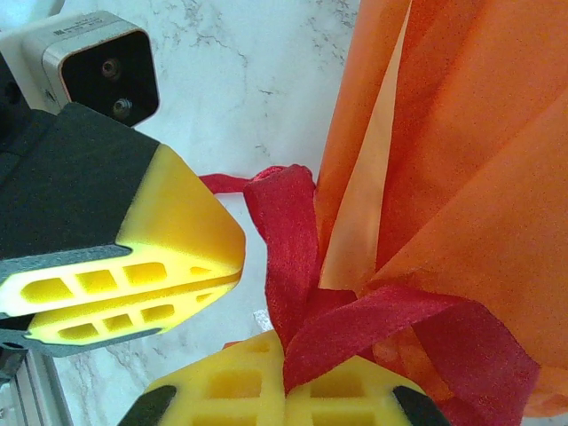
1. Relative to the camera, is the spot at pixel [21, 252] nearer than the paper seen at [461, 177]? Write 1 for yes and 0 for no.
1
2. Relative to the camera, is the ribbon seen at [288, 231] nearer than the spot at pixel [402, 264]? Write 1 for yes and 0 for no.
1
3. Relative to the camera, is the spot at pixel [210, 315] nearer than the spot at pixel [154, 283]? Write 1 for yes and 0 for no.
0
4. Relative to the camera, is the spot at pixel [144, 79] nearer than the spot at pixel [169, 198]? Write 1 for yes and 0 for no.
0
5. Could you estimate how far the spot at pixel [520, 361] is from the camera, in mm? Leave out the unit.
104
6. Not the pixel distance, the real one: how far is the paper seen at [461, 177] from the ribbon seen at [288, 231], in mm? Leave out the unit.
81
